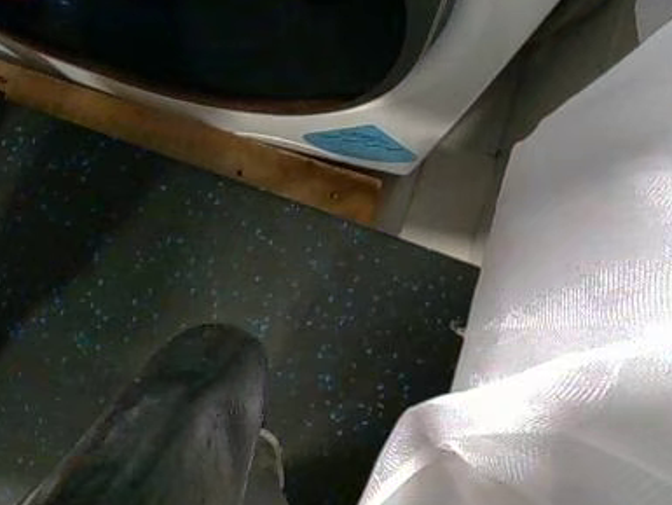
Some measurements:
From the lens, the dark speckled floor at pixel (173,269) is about 629 millimeters away.
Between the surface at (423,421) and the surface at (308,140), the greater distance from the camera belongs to the surface at (308,140).
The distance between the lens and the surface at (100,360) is 616 millimeters.
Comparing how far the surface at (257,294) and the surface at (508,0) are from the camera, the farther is the surface at (257,294).
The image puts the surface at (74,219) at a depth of 629 millimeters.
